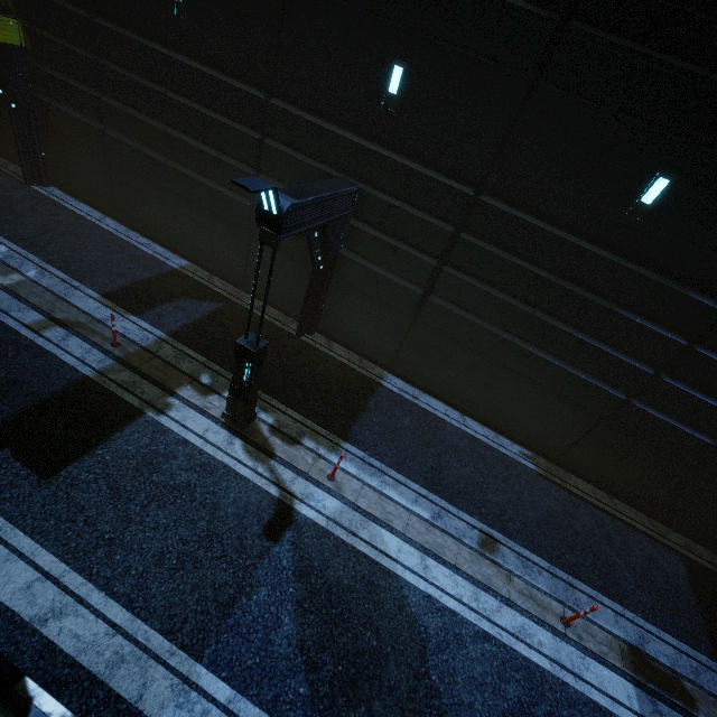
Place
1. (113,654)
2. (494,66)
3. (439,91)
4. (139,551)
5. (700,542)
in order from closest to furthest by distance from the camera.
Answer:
(113,654), (139,551), (494,66), (439,91), (700,542)

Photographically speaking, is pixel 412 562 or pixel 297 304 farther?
pixel 297 304

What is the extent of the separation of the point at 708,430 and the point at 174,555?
40.6 feet

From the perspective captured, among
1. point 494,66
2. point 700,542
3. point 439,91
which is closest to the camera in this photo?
point 494,66

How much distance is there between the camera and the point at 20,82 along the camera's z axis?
11.7m

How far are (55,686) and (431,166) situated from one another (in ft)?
38.1

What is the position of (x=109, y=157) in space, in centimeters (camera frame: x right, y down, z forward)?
(-874, -705, 1257)

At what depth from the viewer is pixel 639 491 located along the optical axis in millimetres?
10719

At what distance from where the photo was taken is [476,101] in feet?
25.6

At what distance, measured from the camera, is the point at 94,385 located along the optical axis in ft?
26.8

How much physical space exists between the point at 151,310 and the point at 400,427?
807 centimetres

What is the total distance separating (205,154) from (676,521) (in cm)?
1788

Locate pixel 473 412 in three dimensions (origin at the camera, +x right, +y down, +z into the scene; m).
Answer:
(3.74, 1.77, 11.68)

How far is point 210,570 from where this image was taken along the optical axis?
622 cm

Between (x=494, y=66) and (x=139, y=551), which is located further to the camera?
(x=494, y=66)

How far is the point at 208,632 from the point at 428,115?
36.0 ft

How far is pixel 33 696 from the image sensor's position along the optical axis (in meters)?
4.57

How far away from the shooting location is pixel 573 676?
6820 millimetres

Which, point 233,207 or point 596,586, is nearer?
point 596,586

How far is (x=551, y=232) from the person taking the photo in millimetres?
8250

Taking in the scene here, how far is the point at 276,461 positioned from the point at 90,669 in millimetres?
4234

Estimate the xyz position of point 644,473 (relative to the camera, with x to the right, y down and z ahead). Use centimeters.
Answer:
(828, 332, 1038)

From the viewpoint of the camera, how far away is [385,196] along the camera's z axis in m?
9.37
